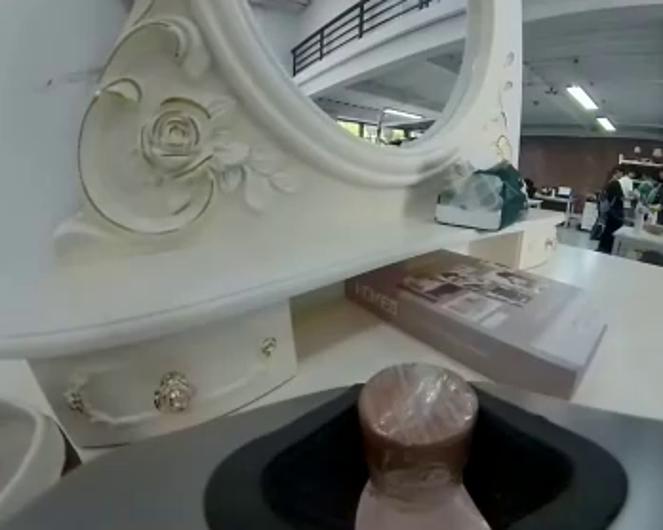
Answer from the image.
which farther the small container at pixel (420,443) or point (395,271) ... Point (395,271)
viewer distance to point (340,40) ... 3736 mm
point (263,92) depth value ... 242 mm
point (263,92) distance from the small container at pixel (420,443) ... 282 mm
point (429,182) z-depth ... 378 mm
